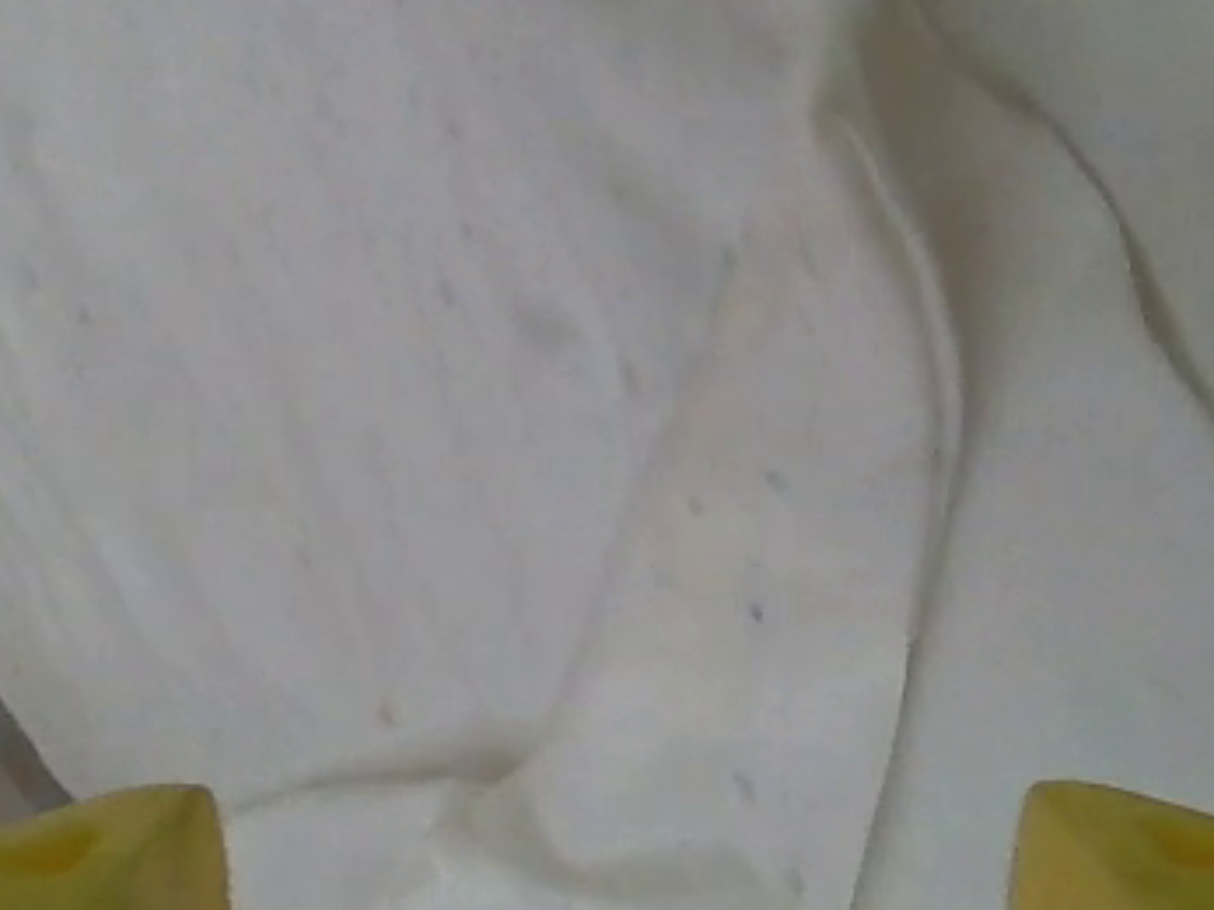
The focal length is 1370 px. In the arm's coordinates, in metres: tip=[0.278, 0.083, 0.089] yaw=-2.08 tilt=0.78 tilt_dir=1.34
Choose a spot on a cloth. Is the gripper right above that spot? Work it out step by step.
Cloth: at (648, 204)
Where the gripper would land: (1130, 357)
Error right in the image ≈ -0.062 m
Error up in the image ≈ -0.008 m (as if seen from straight overhead; perspective puts the point's pixel above the landing spot)
Image right, in the arm's axes = (cos(yaw), sin(yaw)) = (cos(-2.08), sin(-2.08)) = (-0.487, -0.873)
Image up, in the arm's axes = (-sin(yaw), cos(yaw)) = (0.873, -0.487)
Move = error right × image right + error up × image up = -0.062 × (-0.487, -0.873) + (-0.008) × (0.873, -0.487) = (0.023, 0.058) m
Goal = tip + move = (0.278, 0.083) + (0.023, 0.058) = (0.301, 0.141) m
Length of the move = √(0.023² + 0.058²) = 0.062 m
Lined up (within 0.02 m)? 0.062 ≥ 0.02, so no
